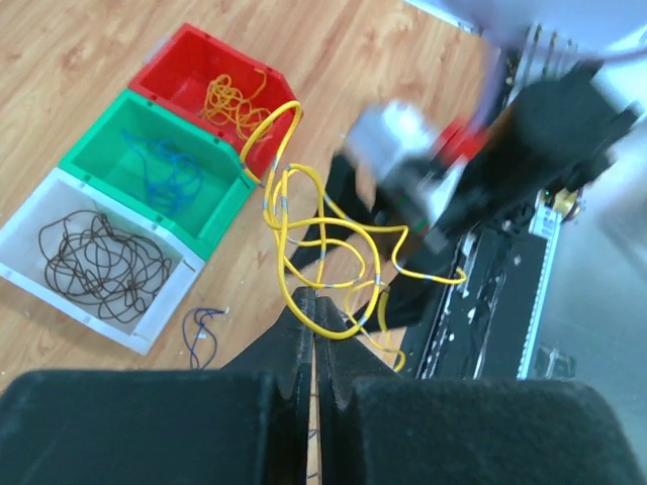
Question: What is the distance between the camera and the spot at pixel <578, 224>? Give it in centimeters. Return JSON.
Answer: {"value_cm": 65.1}

Question: What is the distance between the camera and the spot at pixel <517, 88>? Give it in centimeters. Return JSON.
Answer: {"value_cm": 71.5}

Question: What is the distance between the camera and the spot at pixel <70, 248>? Give it in centimeters. Return JSON.
Answer: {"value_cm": 49.7}

Question: What is the distance between the camera and the spot at pixel <585, 369>? Give it in centimeters. Return JSON.
Answer: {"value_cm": 57.7}

Question: What is the distance between the camera and the spot at pixel <338, 317>? Give it in centimeters. Return JSON.
Answer: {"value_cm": 11.7}

